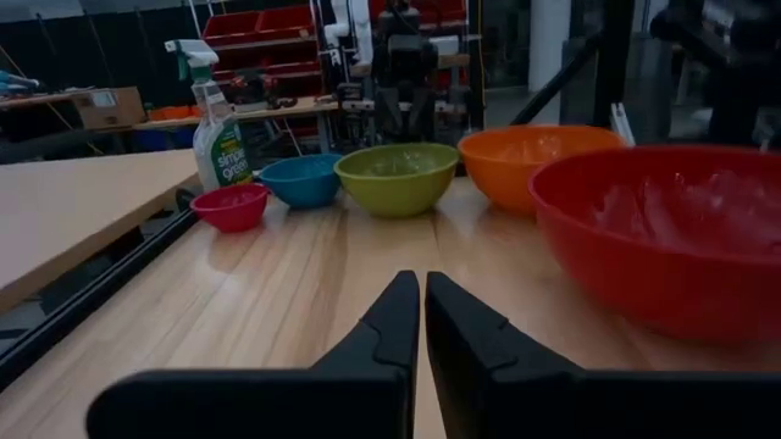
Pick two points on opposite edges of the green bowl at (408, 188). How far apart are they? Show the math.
Actual span ≈ 16.1 cm
Edges: (343, 186), (453, 176)
Span in pixels = √((453 - 343)² + (186 - 176)²) = 110 px
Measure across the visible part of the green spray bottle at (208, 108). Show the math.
Actual span ≈ 22.9 cm
Edges: (190, 40), (228, 184)
Span in pixels = √((228 - 190)² + (184 - 40)²) = 149 px
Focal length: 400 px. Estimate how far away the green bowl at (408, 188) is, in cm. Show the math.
Depth = focal length × actual span / span in pixels = 400 × 16.1 / 110 = 58.5 cm
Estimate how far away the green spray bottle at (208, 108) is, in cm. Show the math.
Depth = focal length × actual span / span in pixels = 400 × 22.9 / 149 = 61.5 cm
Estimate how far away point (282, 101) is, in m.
3.034
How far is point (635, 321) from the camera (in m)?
0.342
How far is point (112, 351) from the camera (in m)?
0.377
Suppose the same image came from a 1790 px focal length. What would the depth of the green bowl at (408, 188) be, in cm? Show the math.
Depth = focal length × actual span / span in pixels = 1790 × 16.1 / 110 = 262.0 cm
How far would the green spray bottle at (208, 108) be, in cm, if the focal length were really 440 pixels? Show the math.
Depth = focal length × actual span / span in pixels = 440 × 22.9 / 149 = 67.6 cm
